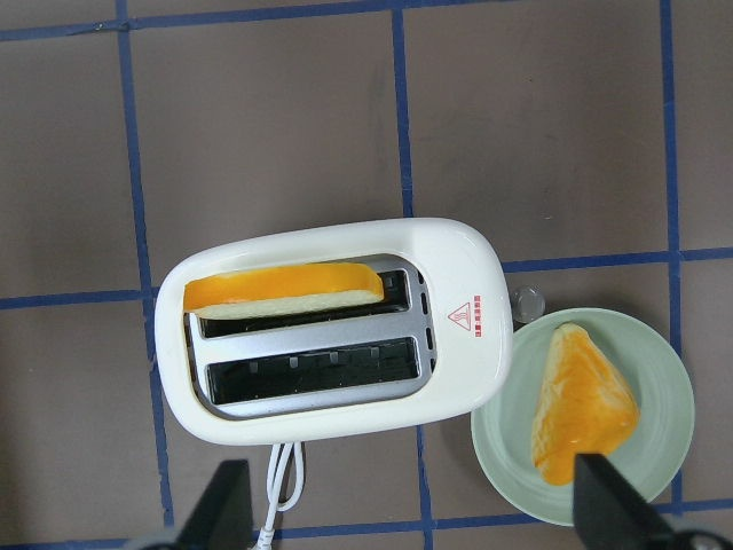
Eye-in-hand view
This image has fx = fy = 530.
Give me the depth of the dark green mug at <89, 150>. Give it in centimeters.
not found
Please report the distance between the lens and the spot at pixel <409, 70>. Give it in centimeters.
46.6
